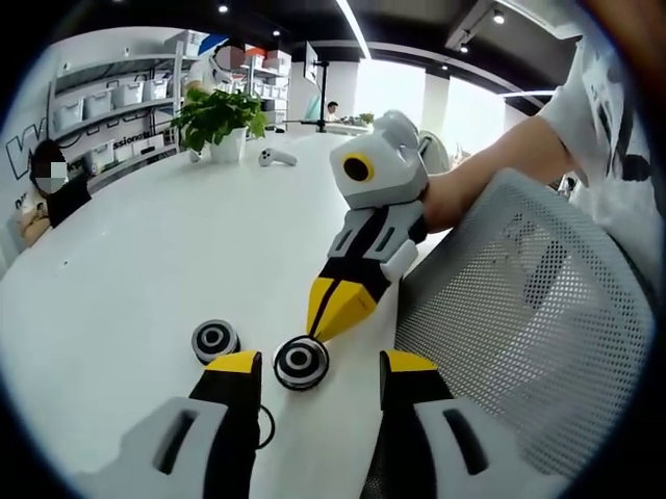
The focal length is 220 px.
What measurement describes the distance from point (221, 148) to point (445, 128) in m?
5.247

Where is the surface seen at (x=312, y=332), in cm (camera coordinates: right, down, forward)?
(-1.2, 5.7, 15.1)

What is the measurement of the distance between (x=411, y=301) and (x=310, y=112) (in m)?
1.978

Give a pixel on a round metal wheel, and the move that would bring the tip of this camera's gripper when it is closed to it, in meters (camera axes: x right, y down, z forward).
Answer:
(301, 363), offset (-0.025, 0.026, 0.037)

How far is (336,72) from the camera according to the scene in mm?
3957

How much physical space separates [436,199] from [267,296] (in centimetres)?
20.3

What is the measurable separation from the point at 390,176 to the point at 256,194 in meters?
0.364

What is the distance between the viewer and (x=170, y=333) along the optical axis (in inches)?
6.64

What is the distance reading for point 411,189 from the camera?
6.53 inches

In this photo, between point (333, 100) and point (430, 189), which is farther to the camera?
point (333, 100)

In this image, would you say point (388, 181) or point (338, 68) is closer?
point (388, 181)

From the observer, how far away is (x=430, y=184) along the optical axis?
0.658 feet

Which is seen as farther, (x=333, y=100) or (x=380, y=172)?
(x=333, y=100)

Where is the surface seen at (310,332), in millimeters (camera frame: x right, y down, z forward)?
(-14, 57, 151)

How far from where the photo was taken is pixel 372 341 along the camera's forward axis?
0.195 m

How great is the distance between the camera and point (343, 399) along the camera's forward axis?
14.6cm

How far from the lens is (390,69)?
11.949 feet

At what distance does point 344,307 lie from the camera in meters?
0.145
